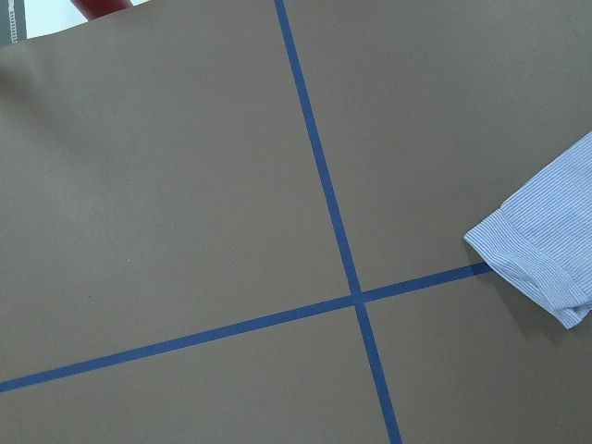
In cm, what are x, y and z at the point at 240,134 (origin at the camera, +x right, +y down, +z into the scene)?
(-6.0, -9.5, 45.6)

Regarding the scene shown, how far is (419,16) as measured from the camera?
1.496 feet

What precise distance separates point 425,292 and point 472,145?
15.0 centimetres

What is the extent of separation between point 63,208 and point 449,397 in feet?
1.41

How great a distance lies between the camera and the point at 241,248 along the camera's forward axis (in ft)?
1.41

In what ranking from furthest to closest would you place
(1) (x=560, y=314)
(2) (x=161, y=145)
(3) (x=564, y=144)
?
1. (2) (x=161, y=145)
2. (3) (x=564, y=144)
3. (1) (x=560, y=314)

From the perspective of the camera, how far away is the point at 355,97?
0.45 meters

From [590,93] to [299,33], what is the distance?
0.980 feet

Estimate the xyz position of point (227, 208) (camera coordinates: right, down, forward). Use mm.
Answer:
(-71, -16, 440)

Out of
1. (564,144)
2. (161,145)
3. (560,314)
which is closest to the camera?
(560,314)

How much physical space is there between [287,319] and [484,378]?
18.0 cm

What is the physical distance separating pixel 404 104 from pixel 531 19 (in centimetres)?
15.7

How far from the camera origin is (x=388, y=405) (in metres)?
0.38

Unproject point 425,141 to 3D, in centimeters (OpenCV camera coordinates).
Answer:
(12.8, -8.2, 42.5)

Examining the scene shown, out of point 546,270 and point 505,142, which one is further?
point 505,142

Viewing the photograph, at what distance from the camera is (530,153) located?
0.41 metres

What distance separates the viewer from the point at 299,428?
1.261 ft

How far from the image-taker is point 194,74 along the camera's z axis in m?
0.48

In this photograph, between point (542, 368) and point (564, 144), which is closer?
point (542, 368)

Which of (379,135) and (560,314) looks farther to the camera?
(379,135)

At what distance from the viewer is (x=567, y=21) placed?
43.1 cm

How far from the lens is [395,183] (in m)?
0.42

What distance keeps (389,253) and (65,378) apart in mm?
342
